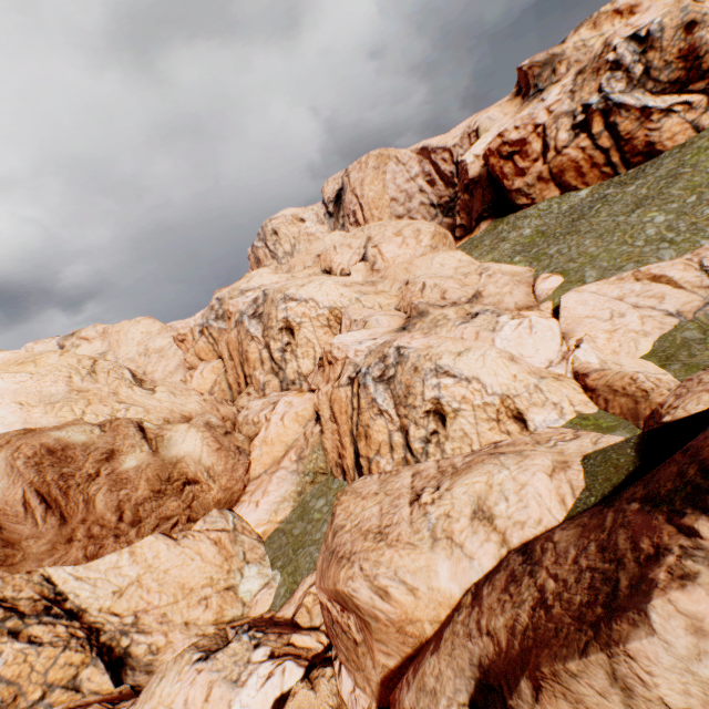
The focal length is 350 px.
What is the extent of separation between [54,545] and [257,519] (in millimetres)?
11307

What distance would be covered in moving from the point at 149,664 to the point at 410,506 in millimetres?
18997

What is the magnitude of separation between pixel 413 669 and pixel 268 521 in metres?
23.5

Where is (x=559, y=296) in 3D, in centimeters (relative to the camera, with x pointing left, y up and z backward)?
(-1688, 478, -2912)

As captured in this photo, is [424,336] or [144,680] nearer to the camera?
[144,680]

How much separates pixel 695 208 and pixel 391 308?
27.0 m

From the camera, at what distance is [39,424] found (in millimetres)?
26047

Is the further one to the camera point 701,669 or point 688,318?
point 688,318

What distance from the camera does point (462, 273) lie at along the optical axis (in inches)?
1516

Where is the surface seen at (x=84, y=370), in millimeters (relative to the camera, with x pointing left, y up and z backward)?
(21853, -1301, -28719)

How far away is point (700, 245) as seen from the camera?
25.6 meters

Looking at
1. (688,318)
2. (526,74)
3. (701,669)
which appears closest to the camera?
(701,669)

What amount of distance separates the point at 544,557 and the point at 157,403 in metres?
33.1

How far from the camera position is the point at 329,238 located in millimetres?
66312

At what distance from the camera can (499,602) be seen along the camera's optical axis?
3.74 m

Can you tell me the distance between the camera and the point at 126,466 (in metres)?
21.9

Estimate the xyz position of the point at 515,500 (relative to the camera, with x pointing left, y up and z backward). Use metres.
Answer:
(-2.30, -2.08, -5.07)

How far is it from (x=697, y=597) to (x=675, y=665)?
1.30 feet

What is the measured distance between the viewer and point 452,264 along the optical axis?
43.2 meters

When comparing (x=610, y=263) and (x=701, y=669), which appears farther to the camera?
(x=610, y=263)

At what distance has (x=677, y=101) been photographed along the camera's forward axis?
3688cm

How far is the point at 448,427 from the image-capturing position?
2072 centimetres

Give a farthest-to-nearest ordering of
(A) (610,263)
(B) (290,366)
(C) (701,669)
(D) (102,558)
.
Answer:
1. (B) (290,366)
2. (A) (610,263)
3. (D) (102,558)
4. (C) (701,669)
